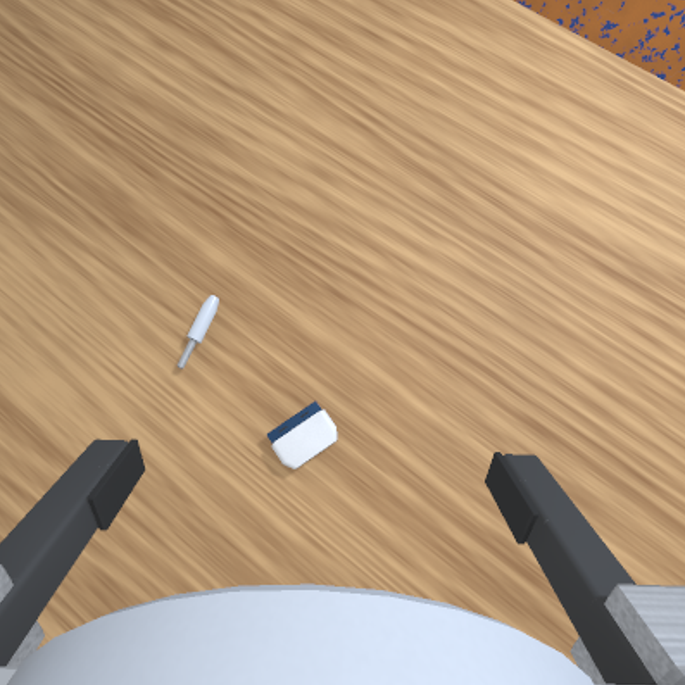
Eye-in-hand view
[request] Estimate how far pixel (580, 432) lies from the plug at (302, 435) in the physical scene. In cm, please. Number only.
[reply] 14.9
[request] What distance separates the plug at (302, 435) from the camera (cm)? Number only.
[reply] 18.8
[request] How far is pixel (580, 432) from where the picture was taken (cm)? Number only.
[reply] 20.0
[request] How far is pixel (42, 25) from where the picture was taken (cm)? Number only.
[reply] 29.0
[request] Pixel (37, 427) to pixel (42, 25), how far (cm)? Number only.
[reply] 28.8
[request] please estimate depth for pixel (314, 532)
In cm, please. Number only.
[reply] 18.1
